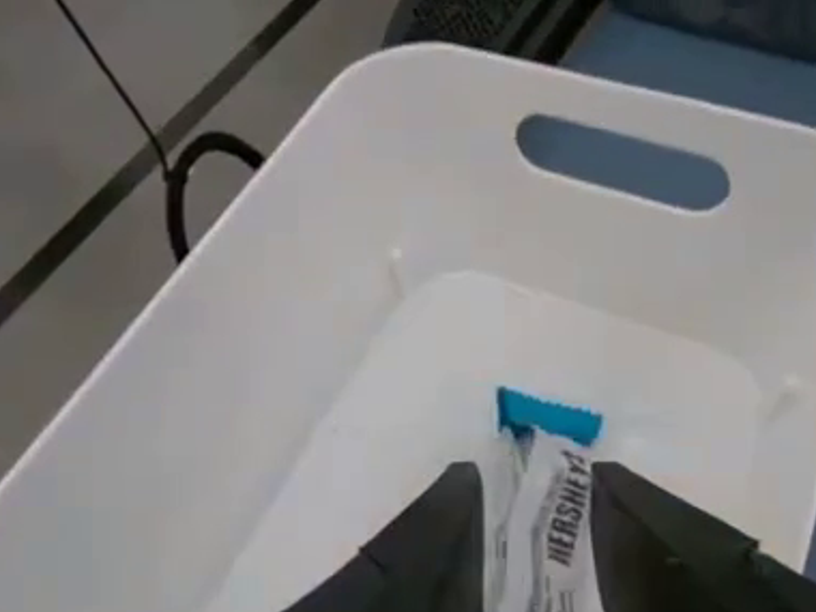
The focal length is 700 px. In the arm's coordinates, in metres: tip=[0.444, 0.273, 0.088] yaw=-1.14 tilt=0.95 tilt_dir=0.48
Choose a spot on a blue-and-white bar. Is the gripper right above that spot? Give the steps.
Blue-and-white bar: at (540, 555)
Where the gripper would land: (541, 610)
Gap right in the image ≈ 0.000 m
Gap up in the image ≈ 0.013 m
Image right, in the arm's axes = (cos(yaw), sin(yaw)) = (cos(-1.14), sin(-1.14)) = (0.418, -0.909)
Image up, in the arm's axes = (-sin(yaw), cos(yaw)) = (0.909, 0.418)
Move = gap right × image right + gap up × image up = 0.000 × (0.418, -0.909) + 0.013 × (0.909, 0.418) = (0.012, 0.005) m
Target = tip + move = (0.444, 0.273) + (0.012, 0.005) = (0.456, 0.278) m
Distance to move = √(0.012² + 0.005²) = 0.013 m
Lined up (within 0.02 m)? 0.013 < 0.02, so yes
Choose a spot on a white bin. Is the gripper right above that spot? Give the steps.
White bin: at (814, 314)
Where the gripper would land: (541, 610)
Gap right in the image ≈ 0.069 m
Gap up in the image ≈ 0.062 m
Image right, in the arm's axes = (cos(yaw), sin(yaw)) = (cos(-1.14), sin(-1.14)) = (0.418, -0.909)
Image up, in the arm's axes = (-sin(yaw), cos(yaw)) = (0.909, 0.418)
Move = gap right × image right + gap up × image up = 0.069 × (0.418, -0.909) + 0.062 × (0.909, 0.418) = (0.085, -0.037) m
Target = tip + move = (0.444, 0.273) + (0.085, -0.037) = (0.529, 0.236) m
Distance to move = √(0.085² + (-0.037)²) = 0.093 m
Lined up (within 0.02 m)? 0.093 ≥ 0.02, so no
